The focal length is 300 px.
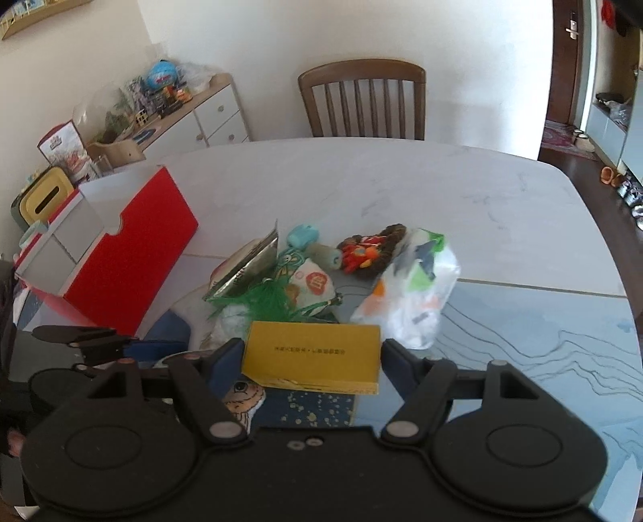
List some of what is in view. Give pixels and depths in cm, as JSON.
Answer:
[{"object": "sideboard", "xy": [201, 117], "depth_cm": 92.8}, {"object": "marble table", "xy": [402, 181], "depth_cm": 39.3}, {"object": "open red box", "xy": [129, 261], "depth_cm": 29.8}, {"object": "flat yellow box", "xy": [314, 355], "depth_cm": 13.1}, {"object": "wooden chair", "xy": [362, 100], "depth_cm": 98.4}]

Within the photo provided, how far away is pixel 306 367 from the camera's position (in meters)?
0.128

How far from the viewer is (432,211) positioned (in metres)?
0.346

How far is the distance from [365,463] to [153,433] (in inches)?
1.71

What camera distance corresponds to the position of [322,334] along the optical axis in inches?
5.37

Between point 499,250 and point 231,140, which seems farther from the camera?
point 231,140

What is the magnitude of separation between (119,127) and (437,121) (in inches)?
47.48

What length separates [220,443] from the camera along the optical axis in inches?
2.02

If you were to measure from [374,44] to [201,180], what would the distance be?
84.7 centimetres

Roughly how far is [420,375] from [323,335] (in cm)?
5.2

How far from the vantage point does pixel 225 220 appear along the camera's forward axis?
0.413m

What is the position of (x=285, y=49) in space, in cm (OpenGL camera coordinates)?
(-12.0, 87.1, -91.3)

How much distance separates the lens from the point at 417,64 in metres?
0.852

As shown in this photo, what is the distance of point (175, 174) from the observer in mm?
561

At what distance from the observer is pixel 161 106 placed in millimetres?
911

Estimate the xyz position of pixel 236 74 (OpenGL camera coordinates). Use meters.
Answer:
(-0.336, 0.850, -1.031)

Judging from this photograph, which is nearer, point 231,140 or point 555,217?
point 555,217

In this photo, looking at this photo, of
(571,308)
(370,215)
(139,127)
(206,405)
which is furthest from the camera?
(139,127)
